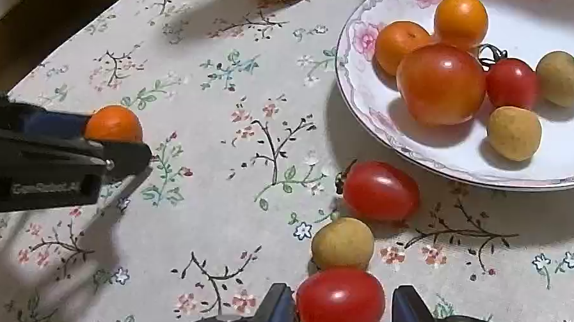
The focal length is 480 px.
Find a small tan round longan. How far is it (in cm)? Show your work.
Position in the image: (343, 245)
Opposite edges: (311, 244), (373, 243)
Apparent span = √((373 - 311)² + (244 - 243)²) = 62 px
Real span ≈ 2.6 cm
Distance = focal length · real span / apparent span = 480 · 2.6 / 62 = 20.1 cm
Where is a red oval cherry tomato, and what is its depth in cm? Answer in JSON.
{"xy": [340, 306], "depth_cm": 17.2}
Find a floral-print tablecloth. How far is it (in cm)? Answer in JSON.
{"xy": [560, 286], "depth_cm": 18.2}
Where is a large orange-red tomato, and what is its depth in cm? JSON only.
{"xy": [440, 85], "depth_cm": 20.8}
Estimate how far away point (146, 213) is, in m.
0.243
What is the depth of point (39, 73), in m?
0.342
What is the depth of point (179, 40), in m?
0.331
